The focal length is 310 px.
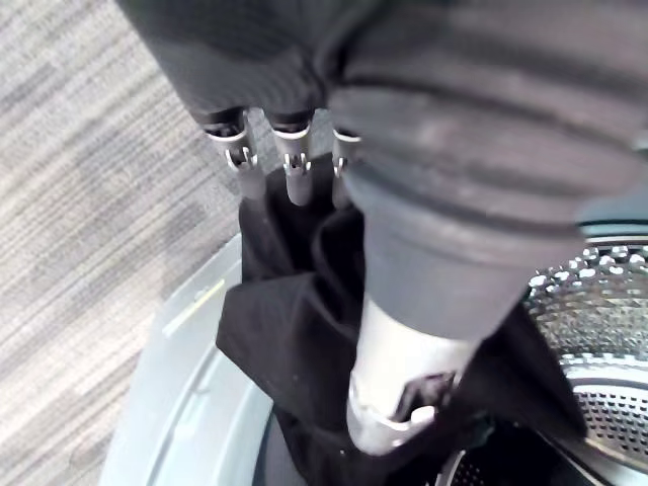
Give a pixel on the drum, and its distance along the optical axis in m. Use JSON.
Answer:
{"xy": [597, 334], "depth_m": 0.423}

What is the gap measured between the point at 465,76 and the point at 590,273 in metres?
0.445

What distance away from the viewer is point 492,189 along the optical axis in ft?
0.158

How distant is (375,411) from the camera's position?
106 mm

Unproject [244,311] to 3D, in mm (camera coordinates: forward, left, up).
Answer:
(186, 53, -35)

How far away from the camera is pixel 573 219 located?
0.052m

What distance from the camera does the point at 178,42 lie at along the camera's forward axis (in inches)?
2.71

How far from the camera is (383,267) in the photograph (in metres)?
0.063

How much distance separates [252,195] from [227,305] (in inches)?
2.96

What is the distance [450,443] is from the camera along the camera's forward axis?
0.184 metres

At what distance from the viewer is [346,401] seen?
131mm

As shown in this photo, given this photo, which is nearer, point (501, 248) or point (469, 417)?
point (501, 248)

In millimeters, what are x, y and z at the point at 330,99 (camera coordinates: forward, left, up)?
(62, 0, 31)

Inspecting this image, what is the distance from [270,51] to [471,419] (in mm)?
194

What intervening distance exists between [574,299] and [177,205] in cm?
61.3

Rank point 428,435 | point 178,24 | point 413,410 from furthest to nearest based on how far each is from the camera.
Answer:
point 428,435 → point 413,410 → point 178,24

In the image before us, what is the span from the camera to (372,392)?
9.7cm

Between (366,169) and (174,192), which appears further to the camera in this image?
(174,192)
